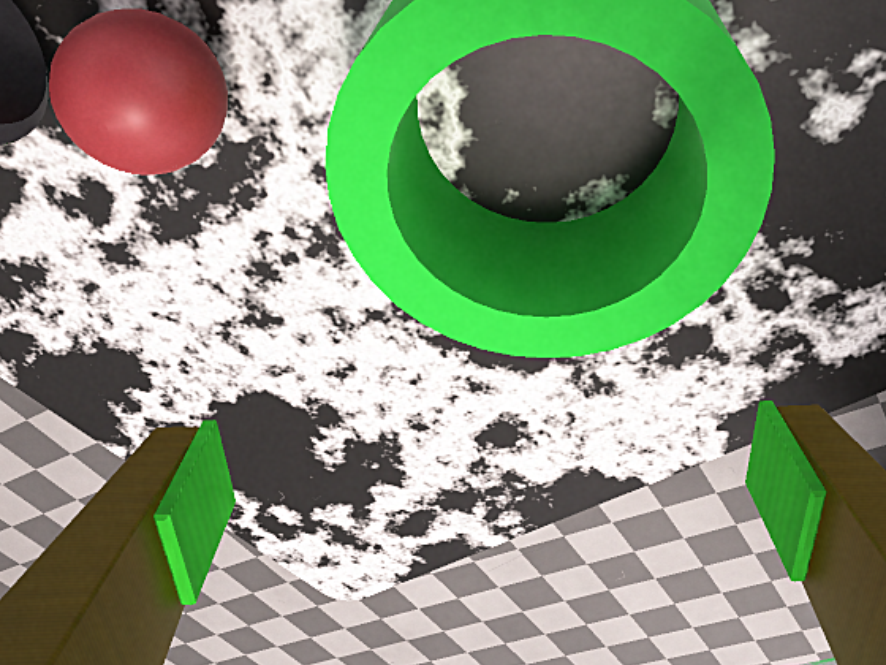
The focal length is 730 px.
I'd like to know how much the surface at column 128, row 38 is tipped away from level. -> Roughly 64°
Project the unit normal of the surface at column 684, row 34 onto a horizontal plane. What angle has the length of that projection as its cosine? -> Roughly 90°
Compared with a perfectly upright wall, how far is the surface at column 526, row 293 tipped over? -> Roughly 0°
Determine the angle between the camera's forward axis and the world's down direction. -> Roughly 41°
